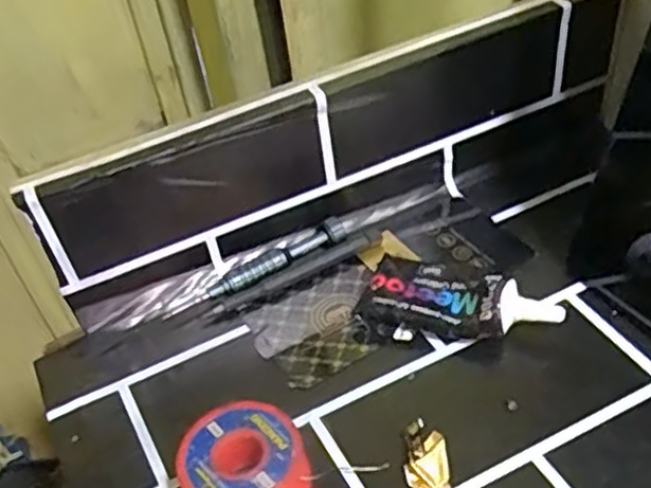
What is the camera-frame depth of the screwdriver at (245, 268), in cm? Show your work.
Edge pixels: (165, 314), (347, 223)
Physical size across the line of sight: about 11.5 cm
Apparent size = sqrt((347 - 165)^2 + (314 - 223)^2) = 203 px
Focal length: about 740 px
Distance = focal length * physical size / apparent size = 740 * 11.5 / 203 = 41.9 cm
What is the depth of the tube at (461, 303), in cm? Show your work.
Edge pixels: (362, 291), (564, 322)
Physical size across the line of sight: about 10.4 cm
Apparent size = sqrt((564 - 362)^2 + (322 - 291)^2) = 204 px
Distance = focal length * physical size / apparent size = 740 * 10.4 / 204 = 37.7 cm
